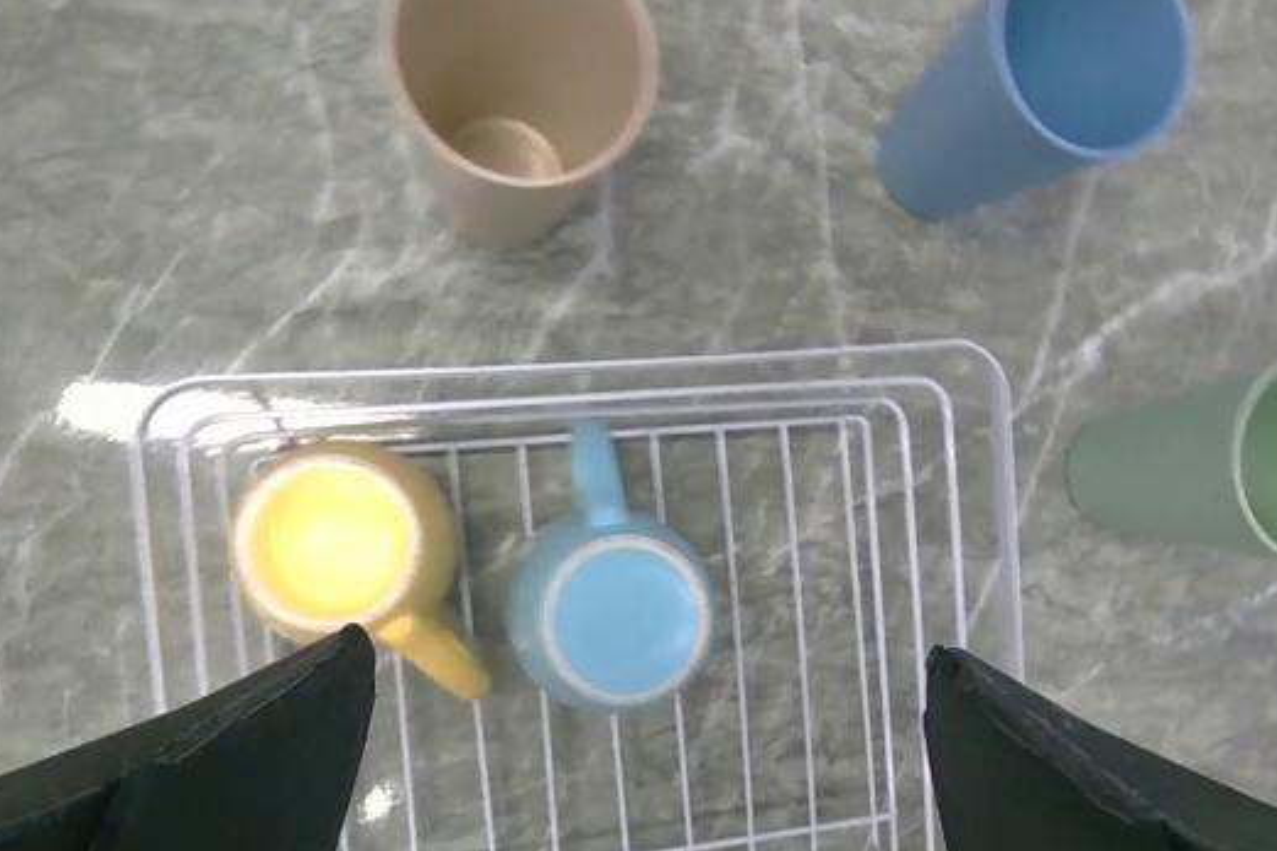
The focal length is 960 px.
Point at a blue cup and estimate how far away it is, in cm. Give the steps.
Position in the image: (1062, 77)
Endpoints: (887, 121), (1187, 15)
Size in the image = sqrt((1187 - 887)^2 + (121 - 15)^2) = 318 px
True size: about 13.1 cm
Distance from the camera = focal length * true size / size in the image = 960 * 13.1 / 318 = 39.5 cm
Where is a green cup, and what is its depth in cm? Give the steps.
Position in the image: (1273, 462)
Endpoints: (1209, 385), (1264, 553)
Size in the image = sqrt((1264 - 1209)^2 + (553 - 385)^2) = 177 px
True size: about 7.5 cm
Distance from the camera = focal length * true size / size in the image = 960 * 7.5 / 177 = 40.7 cm
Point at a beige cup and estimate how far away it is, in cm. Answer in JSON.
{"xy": [523, 52], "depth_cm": 36.5}
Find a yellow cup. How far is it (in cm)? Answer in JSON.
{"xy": [341, 535], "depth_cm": 30.2}
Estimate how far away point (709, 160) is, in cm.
45.6
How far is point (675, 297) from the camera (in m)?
0.454
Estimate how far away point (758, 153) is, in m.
0.461
